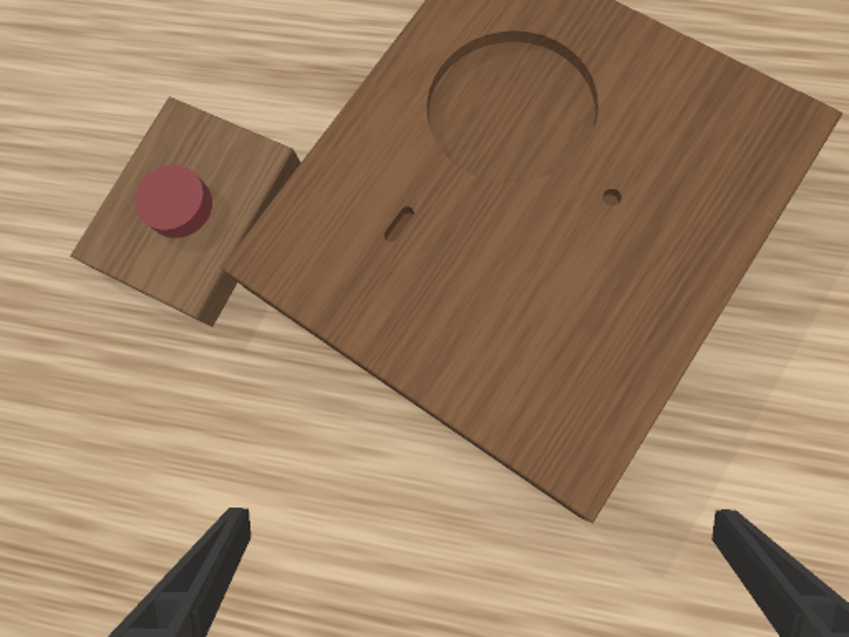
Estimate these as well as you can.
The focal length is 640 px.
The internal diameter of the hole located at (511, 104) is 5 cm.
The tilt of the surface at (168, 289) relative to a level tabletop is 0°.
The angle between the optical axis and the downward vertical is 15°.
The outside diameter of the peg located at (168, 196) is 2 cm.
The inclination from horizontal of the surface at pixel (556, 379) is 0°.
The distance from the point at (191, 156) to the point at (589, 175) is 13 cm.
